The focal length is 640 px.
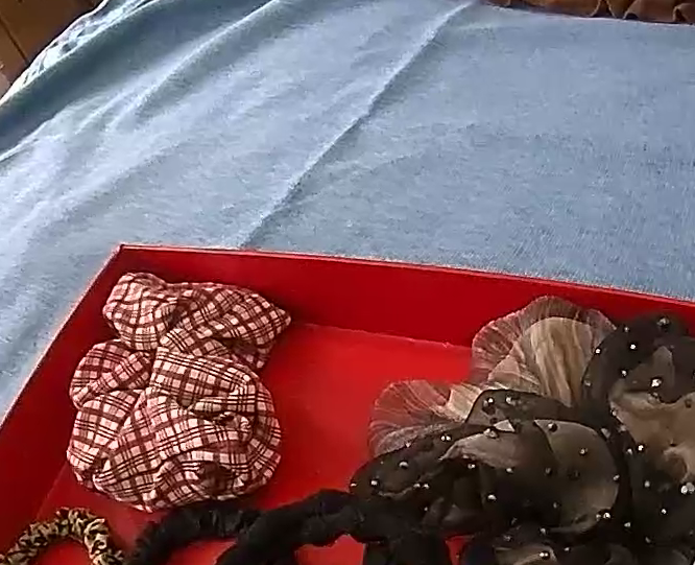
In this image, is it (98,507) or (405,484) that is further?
(98,507)

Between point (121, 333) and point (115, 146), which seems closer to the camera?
point (121, 333)

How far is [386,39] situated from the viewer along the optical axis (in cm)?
37.1

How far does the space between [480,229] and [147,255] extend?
0.126 metres

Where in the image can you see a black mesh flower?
(619, 449)

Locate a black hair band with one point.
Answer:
(274, 564)

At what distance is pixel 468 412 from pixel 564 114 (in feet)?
0.615

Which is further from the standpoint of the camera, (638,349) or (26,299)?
(26,299)

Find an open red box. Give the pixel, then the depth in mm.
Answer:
(431, 281), 184 mm

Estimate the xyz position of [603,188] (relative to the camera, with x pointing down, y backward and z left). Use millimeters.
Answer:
(-39, -234, -98)

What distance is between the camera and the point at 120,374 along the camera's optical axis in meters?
0.196

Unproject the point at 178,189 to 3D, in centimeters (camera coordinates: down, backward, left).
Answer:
(-5.1, -33.2, 8.9)

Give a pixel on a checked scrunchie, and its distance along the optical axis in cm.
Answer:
(181, 407), 17.9 cm

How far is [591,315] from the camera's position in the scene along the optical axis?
15.4 cm

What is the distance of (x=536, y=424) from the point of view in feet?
0.389

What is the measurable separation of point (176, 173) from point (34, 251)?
0.301ft

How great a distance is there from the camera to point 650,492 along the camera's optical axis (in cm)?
10.9

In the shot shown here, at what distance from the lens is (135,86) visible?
18.15 inches

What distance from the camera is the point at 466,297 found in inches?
7.12

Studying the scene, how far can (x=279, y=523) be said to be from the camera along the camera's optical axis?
0.412 feet

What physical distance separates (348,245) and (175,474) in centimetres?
11.6
